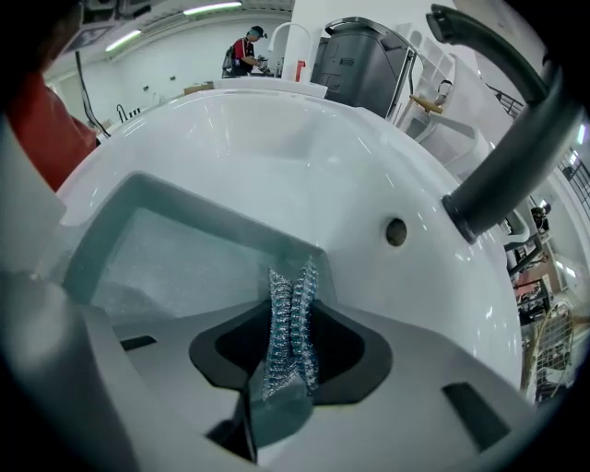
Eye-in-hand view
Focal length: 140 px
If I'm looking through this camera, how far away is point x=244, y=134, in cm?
20.2 centimetres
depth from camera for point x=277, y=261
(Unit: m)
0.149 metres
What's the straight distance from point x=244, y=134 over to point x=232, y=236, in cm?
19.5 centimetres
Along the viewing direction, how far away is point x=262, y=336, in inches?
3.1 inches
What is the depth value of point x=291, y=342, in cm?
7.9 centimetres
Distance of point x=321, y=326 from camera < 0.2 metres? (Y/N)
Y
